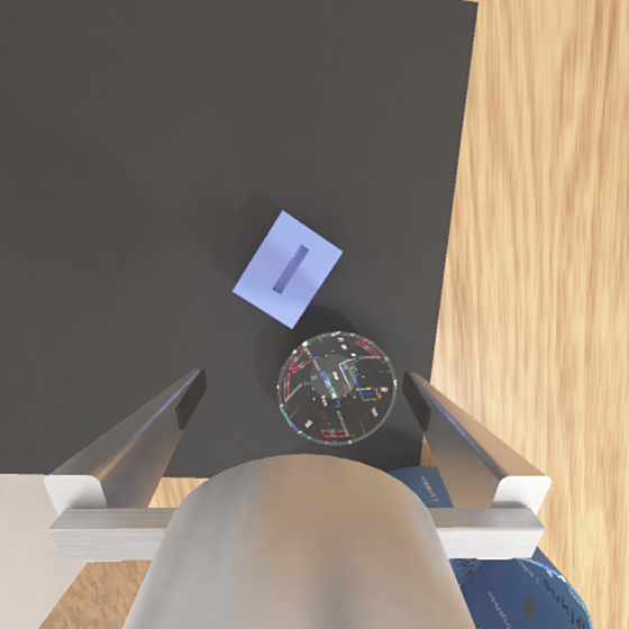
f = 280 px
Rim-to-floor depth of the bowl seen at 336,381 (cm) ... 2.8 centimetres
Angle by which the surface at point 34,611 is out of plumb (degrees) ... 0 degrees
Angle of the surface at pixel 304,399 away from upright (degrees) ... 42 degrees
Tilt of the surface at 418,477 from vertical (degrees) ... 11 degrees
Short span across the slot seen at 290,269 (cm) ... 0.7 centimetres
